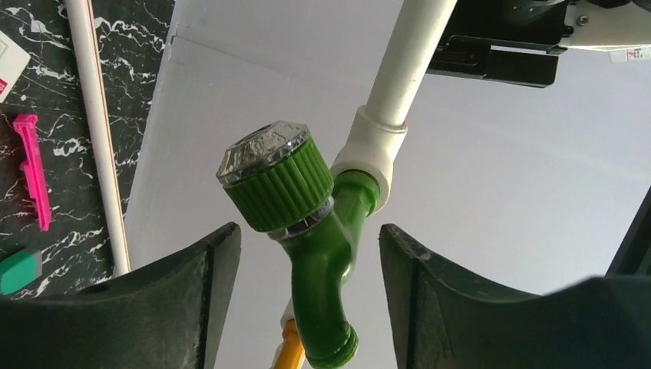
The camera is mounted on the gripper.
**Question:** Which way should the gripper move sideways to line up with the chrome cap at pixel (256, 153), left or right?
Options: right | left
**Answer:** left

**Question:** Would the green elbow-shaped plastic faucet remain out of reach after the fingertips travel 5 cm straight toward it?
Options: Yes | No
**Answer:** No

